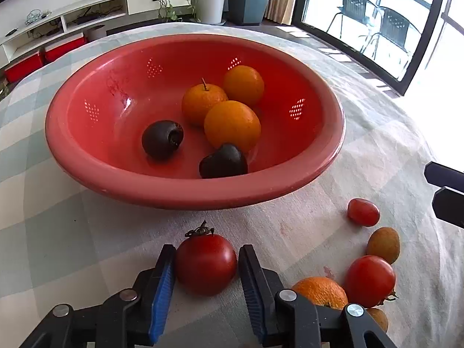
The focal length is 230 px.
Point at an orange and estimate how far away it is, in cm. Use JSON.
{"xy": [320, 292], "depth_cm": 9.2}
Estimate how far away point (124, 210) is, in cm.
14.2
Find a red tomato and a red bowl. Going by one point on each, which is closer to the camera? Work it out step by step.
Red tomato: at (206, 270), depth ≈ 10.3 cm
Red bowl: at (177, 197), depth ≈ 7.9 cm
Compare the depths: 7.9 < 10.3
Closer: red bowl
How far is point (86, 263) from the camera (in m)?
0.120
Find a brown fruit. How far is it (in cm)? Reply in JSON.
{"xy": [383, 244], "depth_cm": 11.4}
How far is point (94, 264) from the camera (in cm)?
12.1
